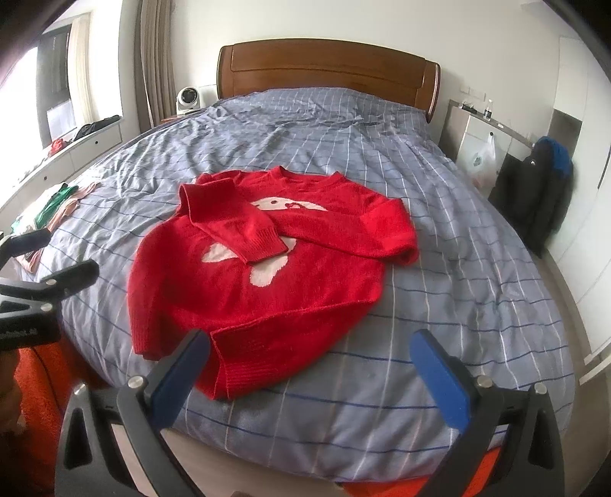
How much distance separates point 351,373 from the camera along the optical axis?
0.694 feet

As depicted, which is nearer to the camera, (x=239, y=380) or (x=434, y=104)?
(x=239, y=380)

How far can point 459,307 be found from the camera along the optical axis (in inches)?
10.48

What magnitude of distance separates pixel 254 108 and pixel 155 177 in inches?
37.40

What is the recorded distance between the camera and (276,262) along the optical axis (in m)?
0.29

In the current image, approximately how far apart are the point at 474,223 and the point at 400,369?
1.262ft

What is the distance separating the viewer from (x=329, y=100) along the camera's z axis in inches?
44.94

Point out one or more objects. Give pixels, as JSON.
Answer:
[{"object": "orange rug", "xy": [34, 386]}]

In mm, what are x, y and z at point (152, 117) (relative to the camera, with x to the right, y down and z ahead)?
(-1477, -1390, 1536)

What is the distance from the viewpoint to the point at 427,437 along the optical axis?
167 millimetres

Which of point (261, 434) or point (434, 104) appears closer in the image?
point (261, 434)

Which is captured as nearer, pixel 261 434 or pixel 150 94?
pixel 261 434

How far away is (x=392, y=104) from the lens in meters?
1.21

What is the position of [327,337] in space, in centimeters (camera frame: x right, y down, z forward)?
(1.8, 7.0, 21.8)

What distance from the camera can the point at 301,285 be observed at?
27.0 cm

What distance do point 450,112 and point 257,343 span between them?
1.98 meters

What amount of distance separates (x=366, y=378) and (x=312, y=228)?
215 mm

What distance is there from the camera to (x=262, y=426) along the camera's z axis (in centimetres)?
18.5
